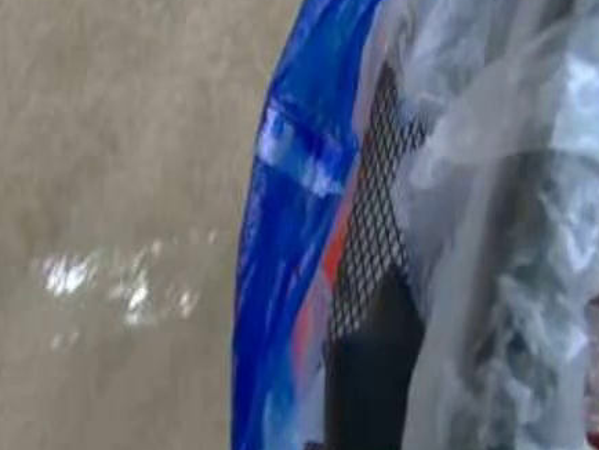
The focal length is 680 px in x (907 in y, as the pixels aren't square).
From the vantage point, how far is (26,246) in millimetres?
433

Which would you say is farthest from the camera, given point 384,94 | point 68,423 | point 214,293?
point 214,293

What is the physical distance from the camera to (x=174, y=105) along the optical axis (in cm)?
48.1

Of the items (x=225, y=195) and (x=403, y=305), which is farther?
(x=225, y=195)

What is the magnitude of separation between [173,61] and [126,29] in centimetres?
3.4

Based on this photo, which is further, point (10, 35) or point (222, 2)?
point (222, 2)

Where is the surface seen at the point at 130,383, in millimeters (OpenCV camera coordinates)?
(-109, 77, 438)

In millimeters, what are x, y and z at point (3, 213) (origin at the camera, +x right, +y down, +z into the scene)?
(-182, -4, 432)

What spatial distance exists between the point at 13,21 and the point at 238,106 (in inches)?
5.85

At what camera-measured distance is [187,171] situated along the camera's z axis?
1.563 ft

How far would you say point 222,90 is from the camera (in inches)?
19.50

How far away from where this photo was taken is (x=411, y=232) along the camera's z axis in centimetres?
14.1

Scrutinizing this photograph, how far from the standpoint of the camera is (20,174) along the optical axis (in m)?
0.440

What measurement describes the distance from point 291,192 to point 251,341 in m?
0.031

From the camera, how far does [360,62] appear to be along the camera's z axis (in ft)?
0.587

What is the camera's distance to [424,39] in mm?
150

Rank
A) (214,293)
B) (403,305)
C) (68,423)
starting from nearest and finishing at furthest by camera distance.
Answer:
(403,305) → (68,423) → (214,293)

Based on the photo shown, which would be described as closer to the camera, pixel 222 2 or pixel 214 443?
pixel 214 443

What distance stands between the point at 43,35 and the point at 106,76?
1.67 inches

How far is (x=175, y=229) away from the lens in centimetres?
46.7

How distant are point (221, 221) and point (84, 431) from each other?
13.8 cm

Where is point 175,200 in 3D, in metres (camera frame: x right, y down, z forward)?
(-0.083, -0.011, 0.470)

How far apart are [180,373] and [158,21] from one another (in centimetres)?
18.4
